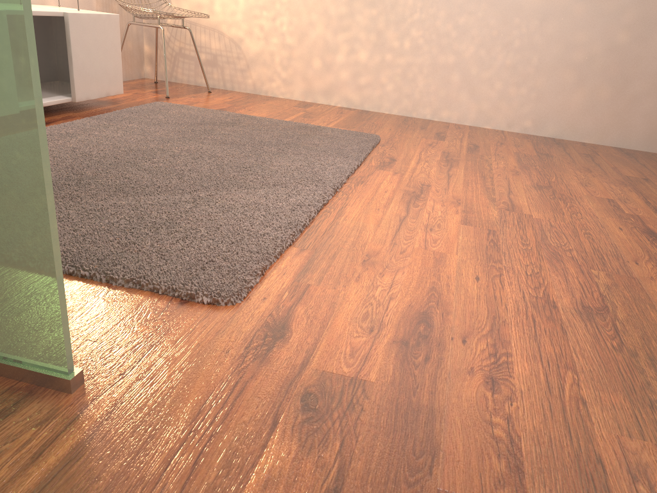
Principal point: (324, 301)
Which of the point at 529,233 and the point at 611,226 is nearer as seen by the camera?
the point at 529,233

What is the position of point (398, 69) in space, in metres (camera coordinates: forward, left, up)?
(3.68, -0.48, 1.51)

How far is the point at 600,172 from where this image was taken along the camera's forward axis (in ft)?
9.29

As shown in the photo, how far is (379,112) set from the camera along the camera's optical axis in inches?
150

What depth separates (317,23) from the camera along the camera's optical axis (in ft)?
12.1

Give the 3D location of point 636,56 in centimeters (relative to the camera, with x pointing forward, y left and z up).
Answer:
(334, -184, 144)

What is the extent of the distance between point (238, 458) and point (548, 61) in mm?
3484

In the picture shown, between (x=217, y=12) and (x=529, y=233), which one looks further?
(x=217, y=12)

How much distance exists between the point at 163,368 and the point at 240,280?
0.35 meters

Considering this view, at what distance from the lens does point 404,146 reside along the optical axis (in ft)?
9.51

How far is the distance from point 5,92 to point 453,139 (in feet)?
9.27

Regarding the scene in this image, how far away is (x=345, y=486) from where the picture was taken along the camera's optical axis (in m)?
0.78

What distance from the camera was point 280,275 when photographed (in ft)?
4.46

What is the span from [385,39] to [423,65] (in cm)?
29

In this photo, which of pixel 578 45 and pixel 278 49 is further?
pixel 278 49

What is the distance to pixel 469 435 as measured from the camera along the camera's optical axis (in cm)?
90

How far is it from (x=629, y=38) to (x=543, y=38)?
0.48m

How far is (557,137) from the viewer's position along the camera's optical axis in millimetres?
3624

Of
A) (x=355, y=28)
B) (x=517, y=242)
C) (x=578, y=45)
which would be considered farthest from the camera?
(x=355, y=28)

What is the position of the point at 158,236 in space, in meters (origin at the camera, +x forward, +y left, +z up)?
(1.43, 0.42, 0.16)

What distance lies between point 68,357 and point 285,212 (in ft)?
3.11

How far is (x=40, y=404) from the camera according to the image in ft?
2.82

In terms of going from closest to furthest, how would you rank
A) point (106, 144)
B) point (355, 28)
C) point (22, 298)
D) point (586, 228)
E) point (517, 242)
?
point (22, 298) < point (517, 242) < point (586, 228) < point (106, 144) < point (355, 28)
